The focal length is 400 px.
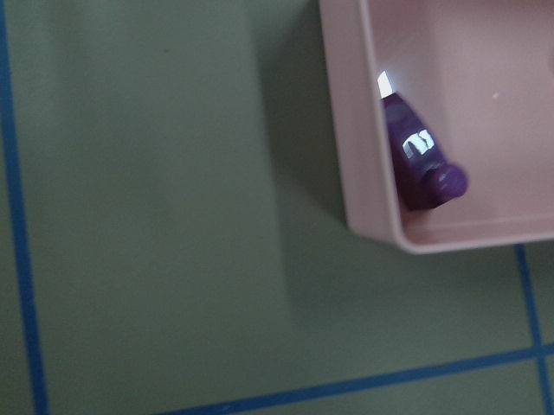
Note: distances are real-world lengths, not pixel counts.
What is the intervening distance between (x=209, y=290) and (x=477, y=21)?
1.084 ft

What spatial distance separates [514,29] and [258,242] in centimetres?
30.3

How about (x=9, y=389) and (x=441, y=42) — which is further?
(x=441, y=42)

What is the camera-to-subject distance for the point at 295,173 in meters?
0.325

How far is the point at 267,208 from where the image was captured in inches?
12.60

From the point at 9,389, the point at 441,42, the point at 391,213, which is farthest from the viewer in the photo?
the point at 441,42

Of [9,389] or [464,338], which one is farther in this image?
[464,338]

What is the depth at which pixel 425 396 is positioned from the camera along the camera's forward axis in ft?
1.084

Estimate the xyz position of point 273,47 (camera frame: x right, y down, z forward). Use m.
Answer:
(-0.003, -0.132, 0.329)

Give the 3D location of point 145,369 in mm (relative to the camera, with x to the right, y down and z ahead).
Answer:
(-98, 119, 299)

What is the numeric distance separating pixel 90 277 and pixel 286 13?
260mm

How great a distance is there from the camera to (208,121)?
0.318 m

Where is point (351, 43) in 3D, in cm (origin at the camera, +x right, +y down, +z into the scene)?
(5.0, -11.4, 27.5)

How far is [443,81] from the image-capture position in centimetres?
34.9

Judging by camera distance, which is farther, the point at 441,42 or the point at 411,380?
the point at 441,42

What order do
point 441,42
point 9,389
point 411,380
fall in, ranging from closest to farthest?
point 9,389, point 411,380, point 441,42

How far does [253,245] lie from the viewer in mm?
317

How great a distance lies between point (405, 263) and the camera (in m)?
0.335

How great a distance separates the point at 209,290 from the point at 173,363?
6.0 cm

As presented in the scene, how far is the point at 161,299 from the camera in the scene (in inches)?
11.95

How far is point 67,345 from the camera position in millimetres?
292

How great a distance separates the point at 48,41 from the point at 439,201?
0.318 metres

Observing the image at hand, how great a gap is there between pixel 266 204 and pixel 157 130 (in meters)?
0.102
